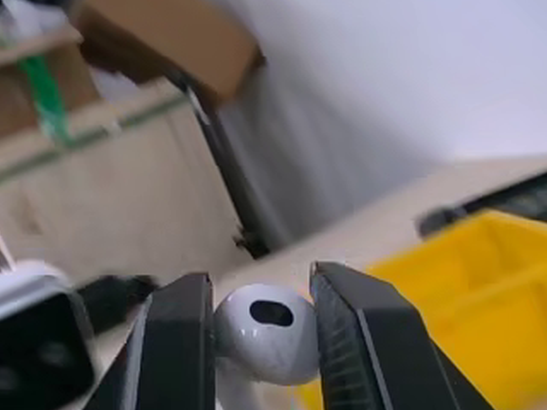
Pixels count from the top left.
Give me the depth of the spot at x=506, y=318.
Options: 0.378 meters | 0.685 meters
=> 0.378 meters
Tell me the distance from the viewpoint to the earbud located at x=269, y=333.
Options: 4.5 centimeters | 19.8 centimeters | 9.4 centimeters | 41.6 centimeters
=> 9.4 centimeters
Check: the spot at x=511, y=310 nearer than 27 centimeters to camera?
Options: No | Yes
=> No
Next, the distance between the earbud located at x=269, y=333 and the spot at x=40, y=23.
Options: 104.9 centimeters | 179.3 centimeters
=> 104.9 centimeters
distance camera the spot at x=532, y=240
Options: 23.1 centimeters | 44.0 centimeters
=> 44.0 centimeters
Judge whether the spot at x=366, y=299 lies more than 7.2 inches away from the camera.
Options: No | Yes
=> No
